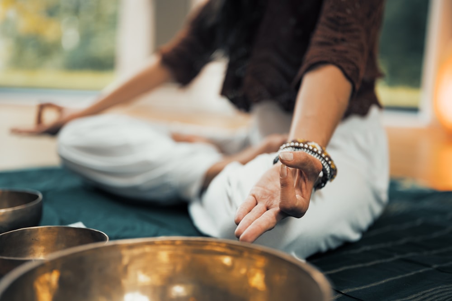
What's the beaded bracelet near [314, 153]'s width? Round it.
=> around 6 cm
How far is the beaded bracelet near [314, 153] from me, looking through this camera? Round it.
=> around 103 cm
